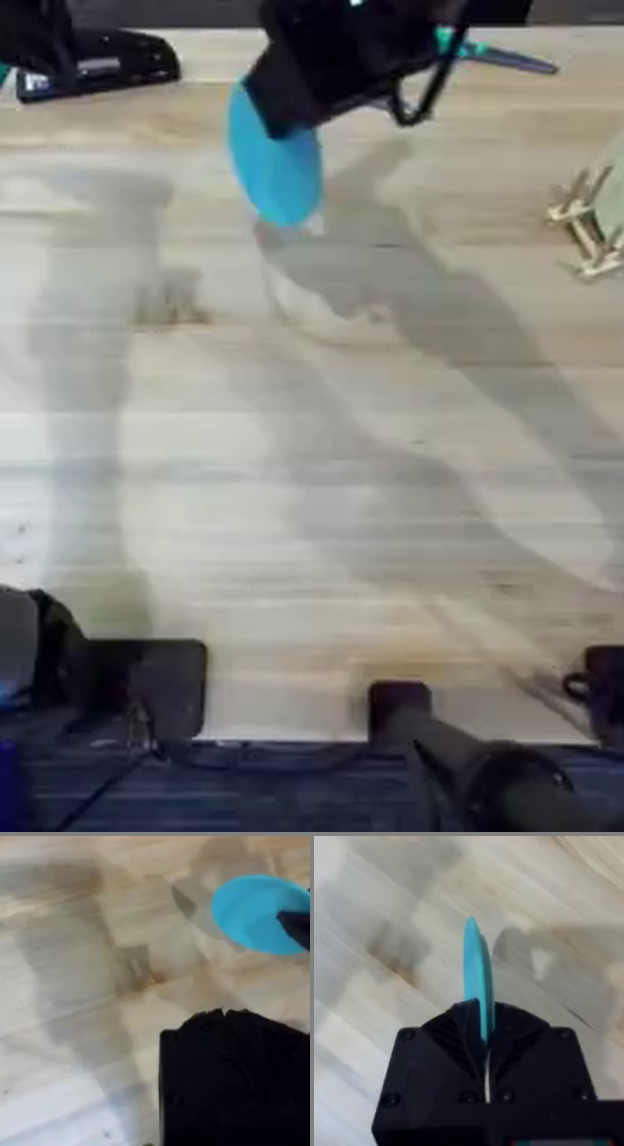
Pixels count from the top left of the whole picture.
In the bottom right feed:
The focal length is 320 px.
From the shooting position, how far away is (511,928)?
35.4 cm

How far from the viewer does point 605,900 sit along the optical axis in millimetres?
330

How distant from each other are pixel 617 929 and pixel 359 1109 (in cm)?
38.2

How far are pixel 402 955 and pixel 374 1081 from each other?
0.166 metres

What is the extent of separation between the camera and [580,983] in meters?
0.345

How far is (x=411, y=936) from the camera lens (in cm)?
37.9

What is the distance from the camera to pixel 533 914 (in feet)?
1.140

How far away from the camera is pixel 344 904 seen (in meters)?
0.393

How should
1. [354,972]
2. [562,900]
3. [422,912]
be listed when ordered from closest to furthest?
1. [562,900]
2. [422,912]
3. [354,972]

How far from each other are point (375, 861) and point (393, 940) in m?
0.096

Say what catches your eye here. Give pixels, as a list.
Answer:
- teal plate (479, 977)

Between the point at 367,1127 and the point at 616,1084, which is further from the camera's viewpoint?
the point at 367,1127

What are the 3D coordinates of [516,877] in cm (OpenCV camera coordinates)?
(5.3, -12.6, 34.7)

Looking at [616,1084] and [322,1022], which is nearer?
[616,1084]

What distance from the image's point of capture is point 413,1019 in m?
0.389

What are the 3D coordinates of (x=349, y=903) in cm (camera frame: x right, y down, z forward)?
(-14.7, -10.7, 39.1)

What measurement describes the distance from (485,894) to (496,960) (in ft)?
0.250

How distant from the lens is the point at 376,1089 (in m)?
0.409
